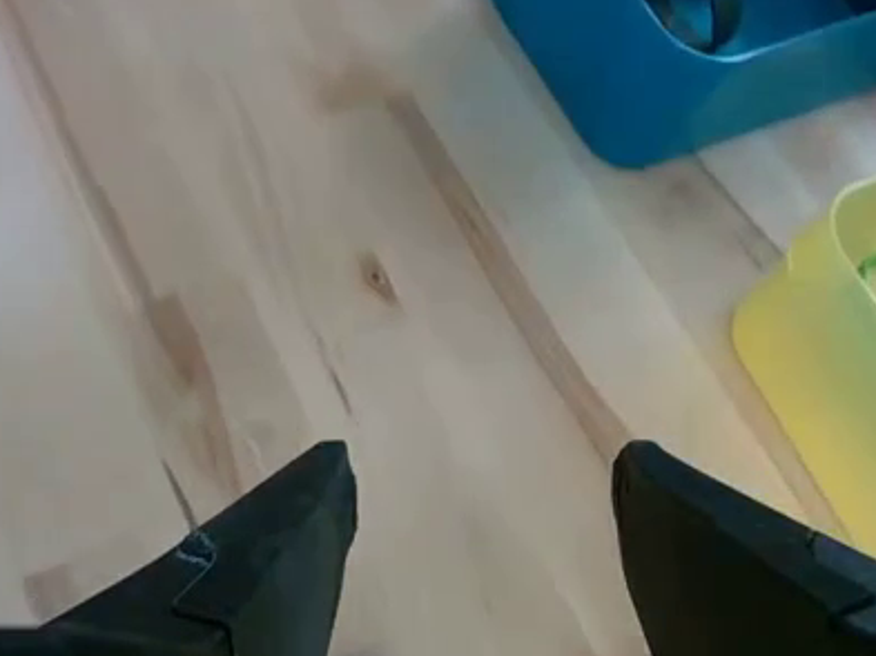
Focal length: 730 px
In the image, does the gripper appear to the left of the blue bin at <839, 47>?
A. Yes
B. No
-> A.
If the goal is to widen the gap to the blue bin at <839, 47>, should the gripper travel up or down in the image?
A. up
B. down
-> B.
